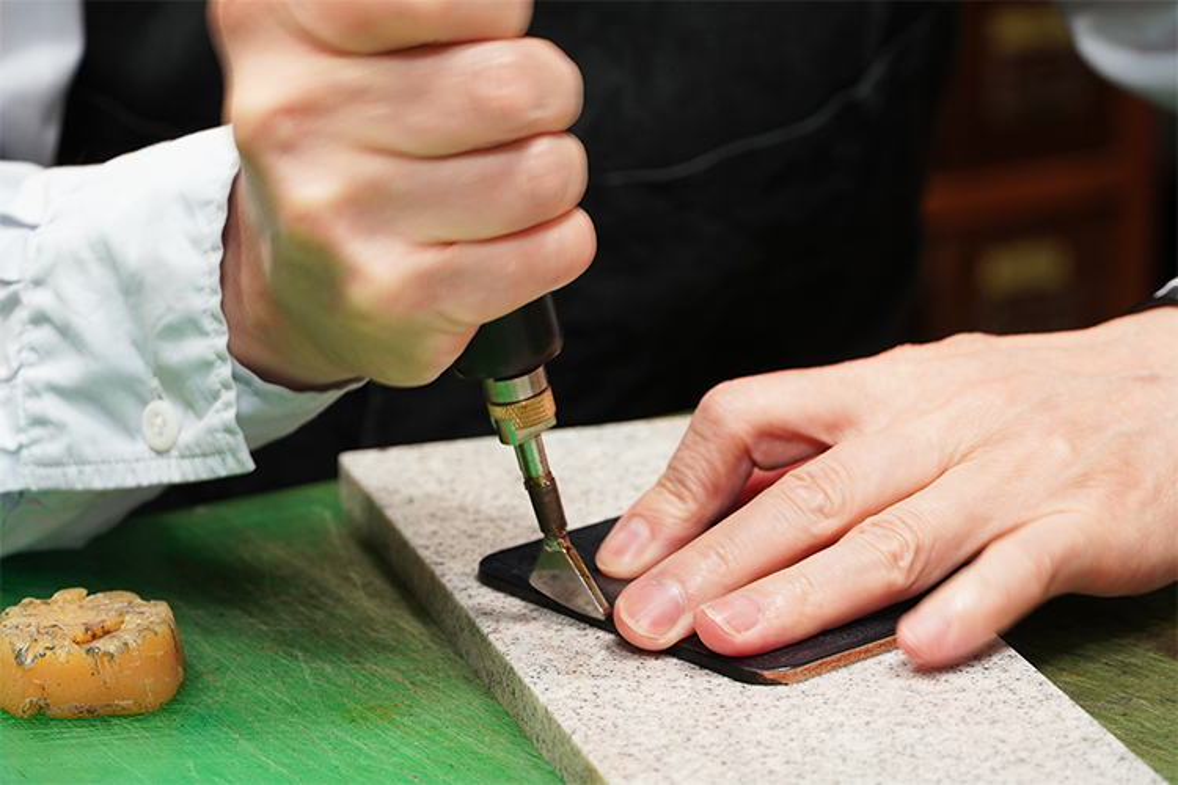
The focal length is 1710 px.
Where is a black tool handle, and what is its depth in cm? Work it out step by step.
Location: (512, 343)
Endpoints: (459, 374), (555, 319)
Size in pixels = sqrt((555 - 459)^2 + (374 - 319)^2) = 111 px
True size ≈ 2.3 cm
Depth = focal length * true size / size in pixels = 1710 * 2.3 / 111 = 35.4 cm
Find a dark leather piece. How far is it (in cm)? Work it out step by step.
Location: (693, 647)
Endpoints: (479, 562), (888, 647)
Size in pixels = sqrt((888 - 479)^2 + (647 - 562)^2) = 418 px
True size ≈ 8.9 cm
Depth = focal length * true size / size in pixels = 1710 * 8.9 / 418 = 36.4 cm
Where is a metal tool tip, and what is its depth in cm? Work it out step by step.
Location: (567, 580)
Endpoints: (541, 548), (603, 620)
Size in pixels = sqrt((603 - 541)^2 + (620 - 548)^2) = 95 px
True size ≈ 2.2 cm
Depth = focal length * true size / size in pixels = 1710 * 2.2 / 95 = 39.6 cm
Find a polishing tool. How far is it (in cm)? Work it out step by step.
Location: (523, 427)
Endpoints: (504, 317), (574, 609)
Size in pixels = sqrt((574 - 504)^2 + (609 - 317)^2) = 300 px
True size ≈ 6.4 cm
Depth = focal length * true size / size in pixels = 1710 * 6.4 / 300 = 36.5 cm
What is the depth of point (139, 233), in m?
0.403
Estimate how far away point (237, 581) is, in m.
0.434
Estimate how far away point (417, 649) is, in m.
0.397
